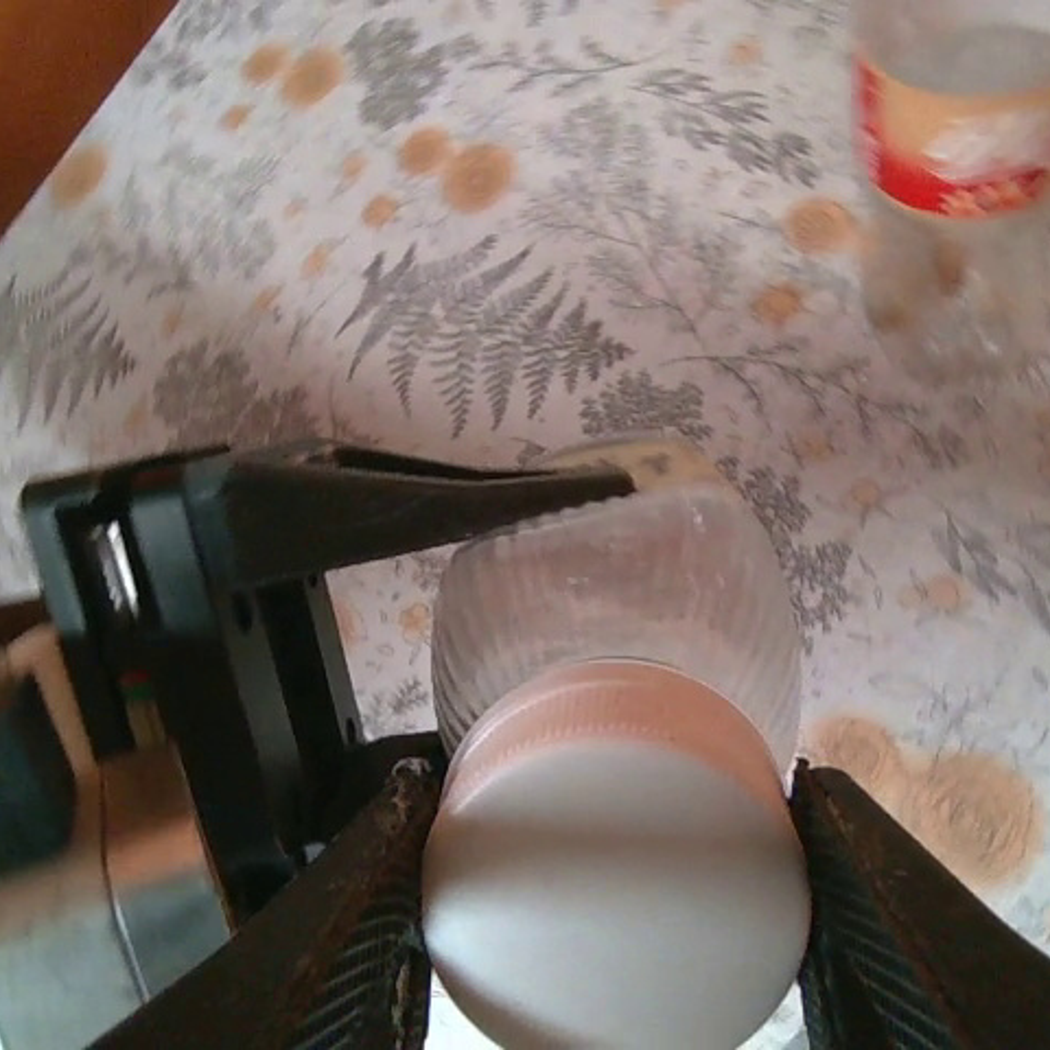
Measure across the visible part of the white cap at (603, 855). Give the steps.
Real size ≈ 3.7 cm
Edge pixels: (425, 855), (801, 855)
Apparent size = 801 - 425 = 376 px
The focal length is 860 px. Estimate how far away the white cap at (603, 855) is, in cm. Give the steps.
Distance = focal length × real size / apparent size = 860 × 3.7 / 376 = 8.5 cm
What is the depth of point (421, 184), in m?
0.442
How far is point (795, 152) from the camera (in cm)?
37.7
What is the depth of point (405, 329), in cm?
42.0
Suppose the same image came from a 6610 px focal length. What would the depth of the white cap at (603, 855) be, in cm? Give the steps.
Distance = focal length × real size / apparent size = 6610 × 3.7 / 376 = 65.0 cm
